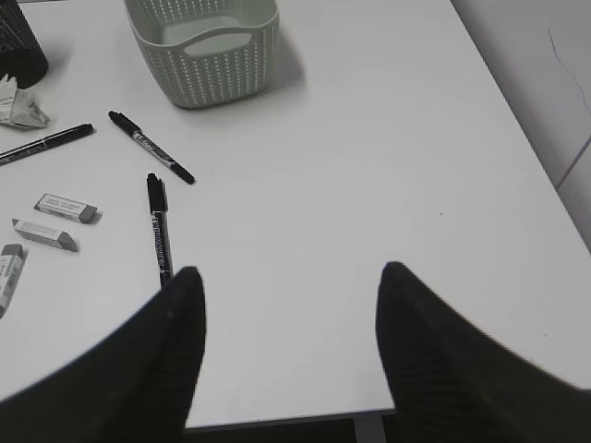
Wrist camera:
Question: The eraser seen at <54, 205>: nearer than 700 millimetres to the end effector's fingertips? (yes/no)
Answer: Yes.

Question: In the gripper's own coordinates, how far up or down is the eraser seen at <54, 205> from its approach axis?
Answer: 102 millimetres down.

